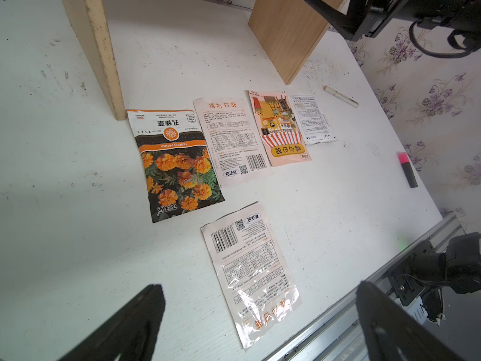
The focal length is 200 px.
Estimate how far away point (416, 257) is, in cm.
47.2
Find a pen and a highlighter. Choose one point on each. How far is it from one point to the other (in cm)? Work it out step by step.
Pen: pixel (341, 97), depth ≈ 60.9 cm
Highlighter: pixel (408, 169), depth ≈ 61.7 cm
Difference across the image ≈ 28.9 cm
Depth difference = 61.7 − 60.9 = 0.8 cm
Total distance = √(difference across the image² + depth difference²) = √(28.9² + 0.8²) = 28.9 cm
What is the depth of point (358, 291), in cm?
9.7
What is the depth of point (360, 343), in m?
0.359
